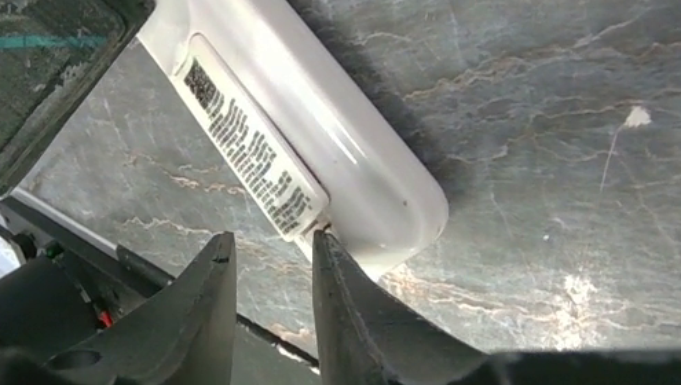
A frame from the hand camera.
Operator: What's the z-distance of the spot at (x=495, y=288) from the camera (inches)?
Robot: Looks like 6.2 inches.
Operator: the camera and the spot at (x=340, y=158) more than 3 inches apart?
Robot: yep
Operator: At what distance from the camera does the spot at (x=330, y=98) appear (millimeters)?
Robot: About 140 millimeters.
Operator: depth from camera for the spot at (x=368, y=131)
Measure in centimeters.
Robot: It's 14.1 centimeters away.
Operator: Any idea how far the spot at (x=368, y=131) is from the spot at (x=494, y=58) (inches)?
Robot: About 1.3 inches, straight-line.
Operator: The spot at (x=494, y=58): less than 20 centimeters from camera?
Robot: yep
